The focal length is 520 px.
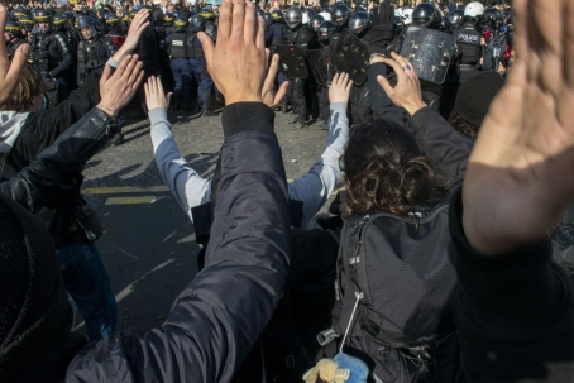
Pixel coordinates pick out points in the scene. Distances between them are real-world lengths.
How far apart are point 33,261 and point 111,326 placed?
7.30 feet

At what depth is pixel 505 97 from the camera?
675 mm

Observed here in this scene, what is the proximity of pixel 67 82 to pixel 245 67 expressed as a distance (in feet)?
29.8

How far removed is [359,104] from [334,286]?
421 centimetres

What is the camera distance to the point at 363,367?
1561 mm

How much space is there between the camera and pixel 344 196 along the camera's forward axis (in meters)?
1.93

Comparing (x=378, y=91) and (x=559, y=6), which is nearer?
(x=559, y=6)

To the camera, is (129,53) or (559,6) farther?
(129,53)

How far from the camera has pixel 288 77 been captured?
8586mm

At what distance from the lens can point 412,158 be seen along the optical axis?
1.77m

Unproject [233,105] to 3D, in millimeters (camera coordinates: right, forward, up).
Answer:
(-139, 1362, 223)

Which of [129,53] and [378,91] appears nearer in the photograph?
[129,53]

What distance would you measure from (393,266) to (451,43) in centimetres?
397

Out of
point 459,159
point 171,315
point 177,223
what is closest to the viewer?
point 171,315

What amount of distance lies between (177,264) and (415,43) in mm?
2942

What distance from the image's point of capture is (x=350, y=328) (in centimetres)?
162

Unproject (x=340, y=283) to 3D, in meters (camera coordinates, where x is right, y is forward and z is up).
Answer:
(0.17, 1.68, -0.29)

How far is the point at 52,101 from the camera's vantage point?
862cm

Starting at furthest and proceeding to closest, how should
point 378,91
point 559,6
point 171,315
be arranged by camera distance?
1. point 378,91
2. point 171,315
3. point 559,6

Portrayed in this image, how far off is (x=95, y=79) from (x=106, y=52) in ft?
20.6

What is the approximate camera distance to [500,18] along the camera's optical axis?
1368cm

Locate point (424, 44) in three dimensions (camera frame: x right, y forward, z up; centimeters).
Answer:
(128, 482, 137)

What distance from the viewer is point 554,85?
58 centimetres
